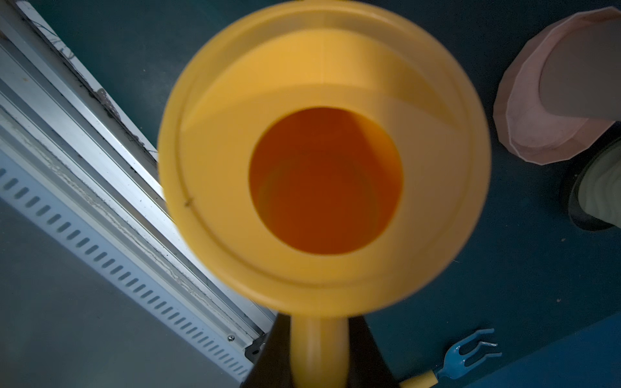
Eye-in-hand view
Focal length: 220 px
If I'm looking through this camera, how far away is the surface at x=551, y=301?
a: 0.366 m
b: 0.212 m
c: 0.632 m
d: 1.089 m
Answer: a: 0.366 m
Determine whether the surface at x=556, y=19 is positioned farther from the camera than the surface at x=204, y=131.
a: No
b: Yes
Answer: b: Yes
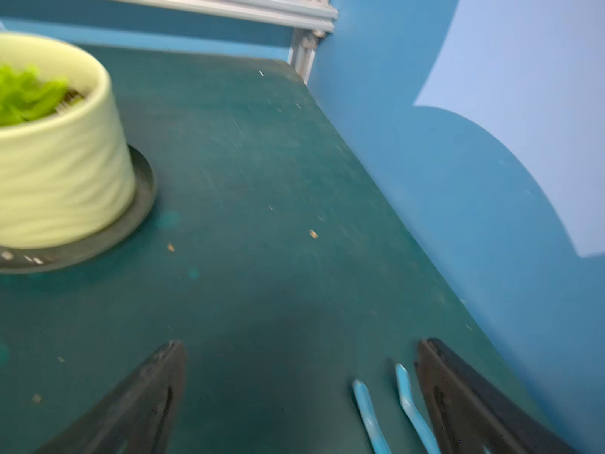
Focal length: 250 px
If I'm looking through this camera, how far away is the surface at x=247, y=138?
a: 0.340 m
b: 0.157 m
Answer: a: 0.340 m
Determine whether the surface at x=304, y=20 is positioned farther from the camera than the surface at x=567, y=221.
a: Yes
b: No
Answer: a: Yes
